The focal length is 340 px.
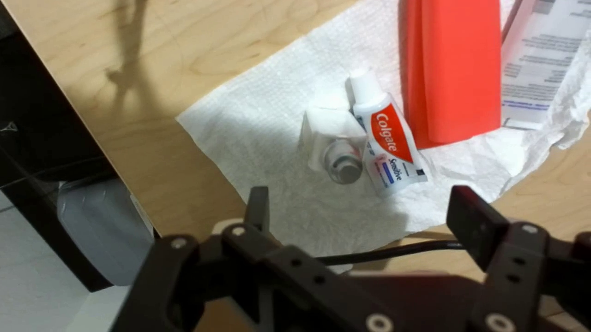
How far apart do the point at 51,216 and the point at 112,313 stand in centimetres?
36.2

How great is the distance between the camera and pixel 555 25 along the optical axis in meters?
0.193

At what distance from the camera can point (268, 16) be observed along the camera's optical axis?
0.204 m

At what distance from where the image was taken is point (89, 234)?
0.910 metres

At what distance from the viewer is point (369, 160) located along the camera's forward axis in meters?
0.240

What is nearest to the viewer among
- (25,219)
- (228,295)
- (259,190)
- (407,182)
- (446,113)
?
(228,295)

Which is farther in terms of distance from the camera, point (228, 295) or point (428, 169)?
point (428, 169)

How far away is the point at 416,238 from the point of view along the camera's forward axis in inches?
11.13

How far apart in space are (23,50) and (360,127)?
0.818 meters

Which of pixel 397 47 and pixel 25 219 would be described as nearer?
pixel 397 47

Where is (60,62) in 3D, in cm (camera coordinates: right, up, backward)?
(-14.5, 6.4, -20.8)

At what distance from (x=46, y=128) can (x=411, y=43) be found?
853mm

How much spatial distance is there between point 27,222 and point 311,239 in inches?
43.78

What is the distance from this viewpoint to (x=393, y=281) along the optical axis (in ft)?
0.312

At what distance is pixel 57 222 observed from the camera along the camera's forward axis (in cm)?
107.7

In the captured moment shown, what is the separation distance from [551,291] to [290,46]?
17.6 cm

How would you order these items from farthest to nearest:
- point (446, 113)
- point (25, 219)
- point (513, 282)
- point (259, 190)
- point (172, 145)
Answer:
1. point (25, 219)
2. point (172, 145)
3. point (446, 113)
4. point (259, 190)
5. point (513, 282)

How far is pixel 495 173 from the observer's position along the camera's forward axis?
24.5cm

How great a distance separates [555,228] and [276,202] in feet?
0.780

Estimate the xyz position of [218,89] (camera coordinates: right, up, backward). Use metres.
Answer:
(-0.051, 0.050, -0.218)

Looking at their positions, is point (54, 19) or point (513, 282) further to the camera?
point (54, 19)

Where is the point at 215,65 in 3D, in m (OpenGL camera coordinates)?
(-0.052, 0.064, -0.214)

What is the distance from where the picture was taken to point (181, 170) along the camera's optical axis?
24.4cm
